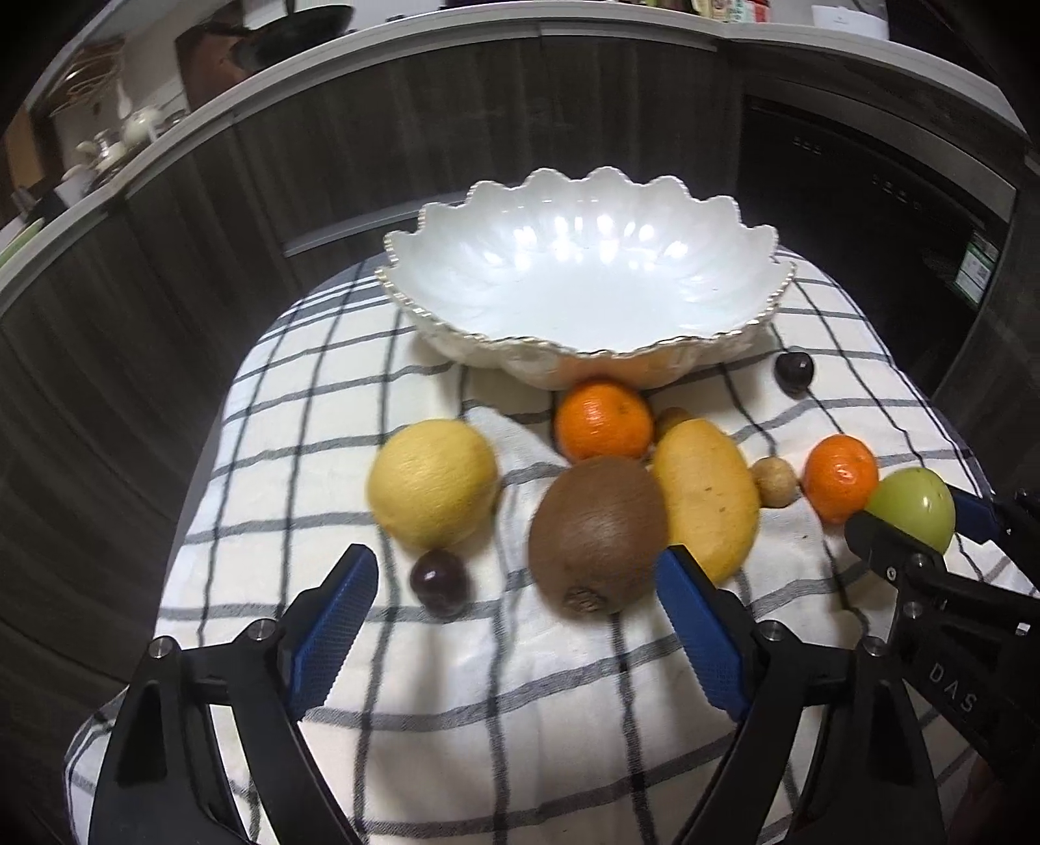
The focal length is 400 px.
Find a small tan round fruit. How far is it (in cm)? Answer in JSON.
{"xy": [775, 481], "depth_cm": 15.9}
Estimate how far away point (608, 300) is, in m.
0.286
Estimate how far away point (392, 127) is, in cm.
53.9
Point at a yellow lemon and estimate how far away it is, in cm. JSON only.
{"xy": [431, 481], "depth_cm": 14.9}
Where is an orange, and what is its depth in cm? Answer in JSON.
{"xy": [602, 419], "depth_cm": 17.5}
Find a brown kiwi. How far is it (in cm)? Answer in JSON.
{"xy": [595, 530], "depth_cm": 13.2}
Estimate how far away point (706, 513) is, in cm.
14.6
